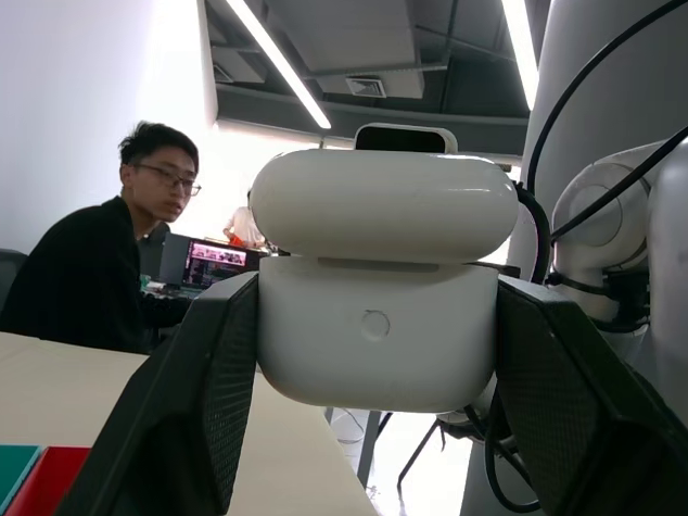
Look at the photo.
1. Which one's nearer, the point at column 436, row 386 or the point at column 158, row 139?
the point at column 436, row 386
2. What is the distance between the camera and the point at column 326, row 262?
around 9 centimetres
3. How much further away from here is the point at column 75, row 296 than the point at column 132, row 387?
around 82 centimetres
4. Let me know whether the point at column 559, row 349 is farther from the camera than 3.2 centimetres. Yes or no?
yes
